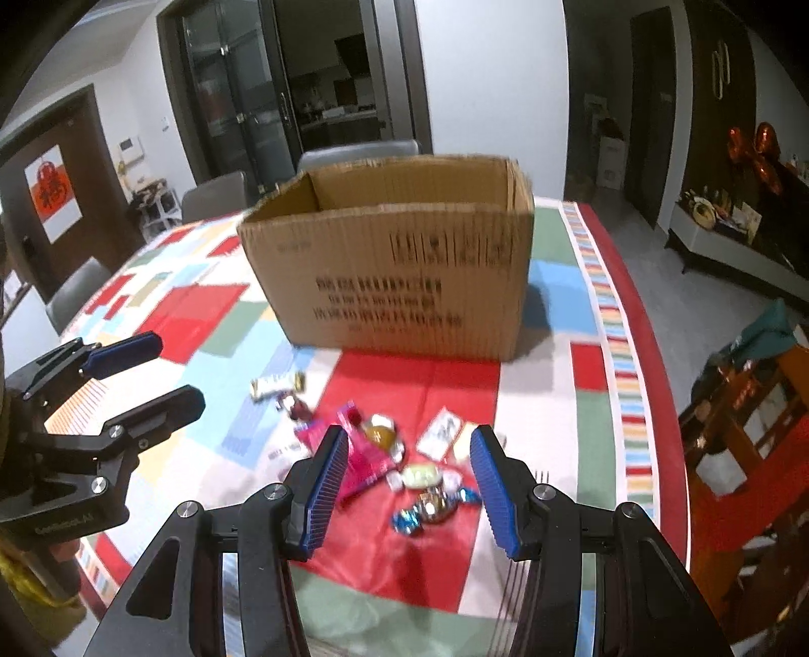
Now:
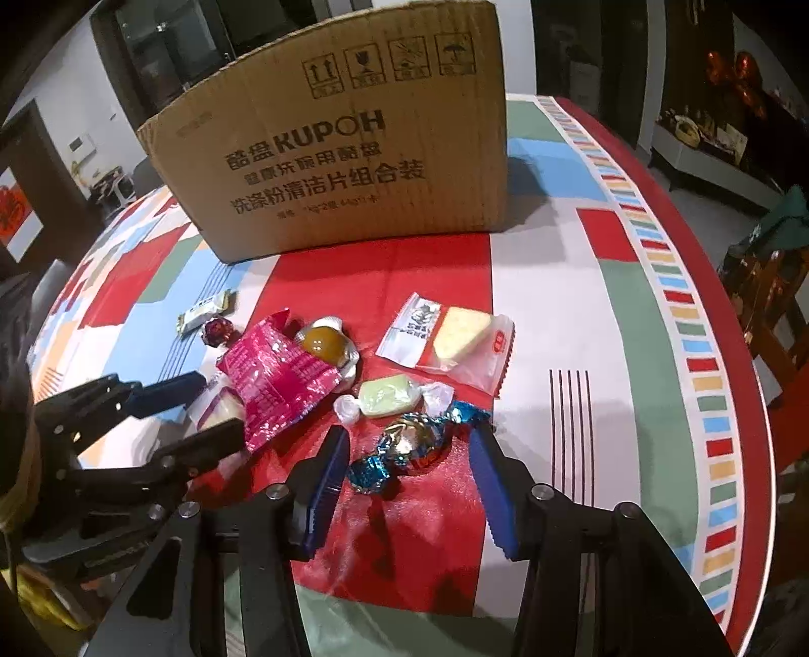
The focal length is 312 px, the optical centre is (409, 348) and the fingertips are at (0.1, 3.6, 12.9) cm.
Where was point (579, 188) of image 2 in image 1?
[577, 321]
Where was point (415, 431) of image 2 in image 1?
[436, 499]
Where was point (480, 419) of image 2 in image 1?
[477, 499]
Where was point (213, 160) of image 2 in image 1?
[304, 277]
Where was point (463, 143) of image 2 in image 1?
[492, 309]
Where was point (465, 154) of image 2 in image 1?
[492, 316]
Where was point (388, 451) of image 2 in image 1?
[419, 508]
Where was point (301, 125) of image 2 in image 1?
[381, 276]
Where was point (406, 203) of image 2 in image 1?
[445, 339]
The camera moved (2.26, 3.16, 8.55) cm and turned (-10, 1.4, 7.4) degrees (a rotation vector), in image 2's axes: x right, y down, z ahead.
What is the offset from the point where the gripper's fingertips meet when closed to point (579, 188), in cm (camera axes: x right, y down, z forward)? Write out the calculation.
Same point in image 1: (577, 321)
Lens distortion: too large to triangulate
Estimated depth: about 21.2 cm
Right of the camera: about 14.5 cm
Down from the camera: about -13.6 cm
From the fingertips = (right, down, depth) - fingertips = (14.5, -13.6, 21.2) - (0.1, 3.6, 12.9) = (14.4, -17.2, 8.3) cm
Between the fingers? no
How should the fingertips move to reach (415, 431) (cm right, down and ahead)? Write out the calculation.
Same point in image 1: (436, 499)
Lens distortion: too large to triangulate
Estimated depth: about 12.0 cm
Right of the camera = (x - centre x) * depth / focal length = (415 - 409) * 12.0 / 312 = 0.2 cm
Down from the camera = (y - centre y) * depth / focal length = (431 - 348) * 12.0 / 312 = 3.2 cm
From the fingertips = (right, down, depth) - fingertips = (0.2, 3.2, 12.0) - (0.1, 3.6, 12.9) = (0.1, -0.4, -0.9) cm
Between the fingers? yes
